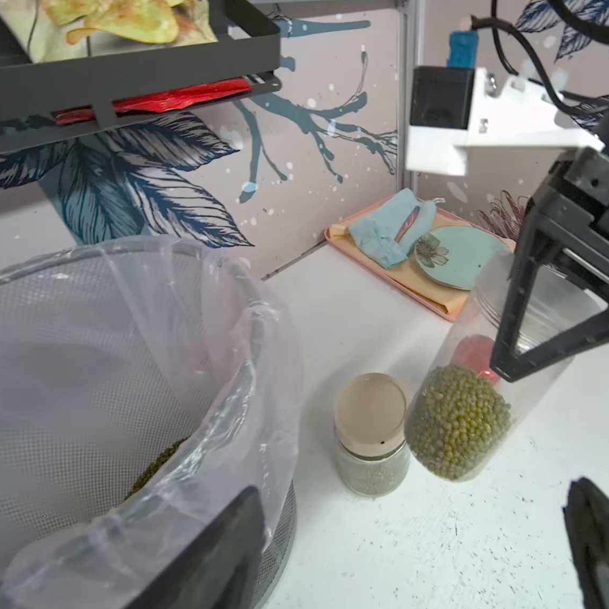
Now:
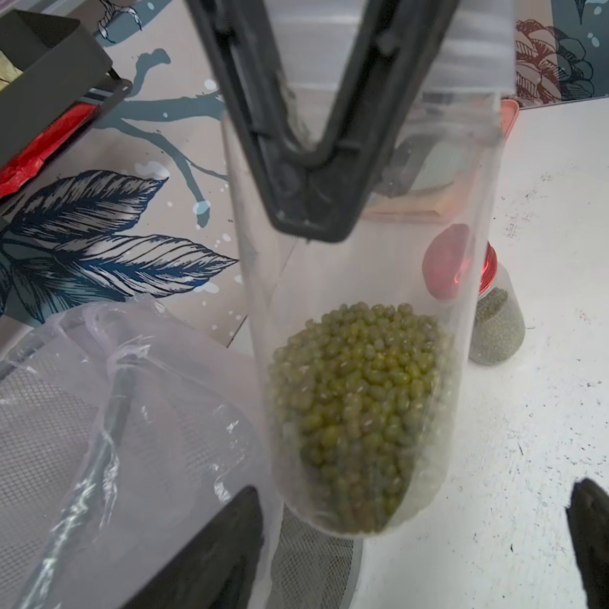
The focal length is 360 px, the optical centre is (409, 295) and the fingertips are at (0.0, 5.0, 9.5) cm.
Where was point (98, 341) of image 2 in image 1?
[204, 279]
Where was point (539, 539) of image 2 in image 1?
out of view
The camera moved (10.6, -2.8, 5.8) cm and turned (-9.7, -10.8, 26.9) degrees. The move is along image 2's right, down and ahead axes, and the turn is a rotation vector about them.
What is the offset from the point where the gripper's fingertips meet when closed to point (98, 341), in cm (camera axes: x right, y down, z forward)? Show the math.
In image 1: (204, 279)
Lens distortion: small
Without the rotation = (204, 279) rotated by (9.7, 10.8, -26.9) degrees = (284, 296)
Shift in x = 284 - 98 = 186 px
Pixels from centre = 284 - 409 = -125 px
Depth = (focal length * move right - pixels from centre * move ahead) / shift = (360 * 10.6 - (-125) * 5.8) / 186 = (3816 - (-725)) / 186 = 4541 / 186 = 24.4 cm
Right of the camera ≈ -21.2 cm
Down from the camera ≈ 2.9 cm
Offset = (right, down, depth) - fingertips = (-21.2, 2.9, 24.4) - (0.0, 5.0, 9.5) = (-21.2, -2.1, 14.9) cm
Between the fingers? no
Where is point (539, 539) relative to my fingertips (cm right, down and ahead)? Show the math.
In image 1: out of view, so can't triangulate
Estimated depth ≈ 29.9 cm
Right of the camera ≈ 10.8 cm
Down from the camera ≈ 19.0 cm
Offset = (right, down, depth) - fingertips = (10.8, 19.0, 29.9) - (0.0, 5.0, 9.5) = (10.8, 14.0, 20.4) cm
Between the fingers? no
